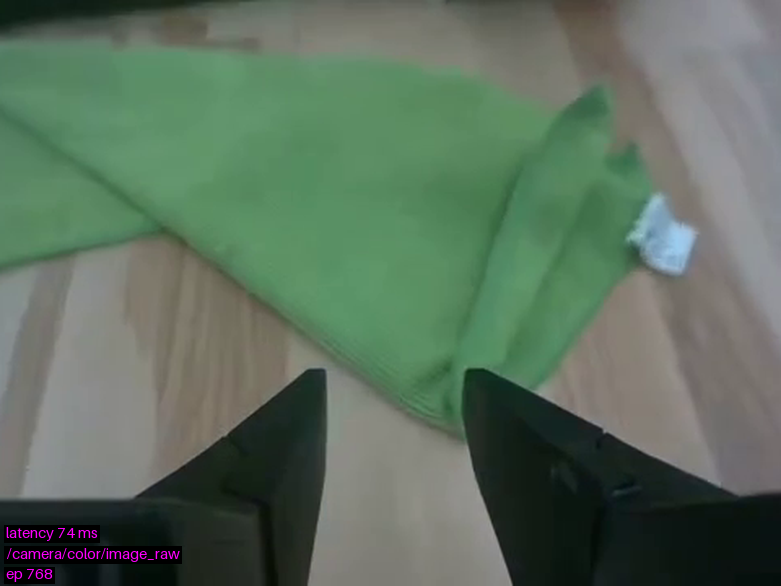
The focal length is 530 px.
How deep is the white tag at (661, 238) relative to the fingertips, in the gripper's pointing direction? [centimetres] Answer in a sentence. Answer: It's 10.1 cm.
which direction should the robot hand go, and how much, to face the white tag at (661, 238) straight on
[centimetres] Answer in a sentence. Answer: You'd go 11.1 cm right and 0.5 cm up.
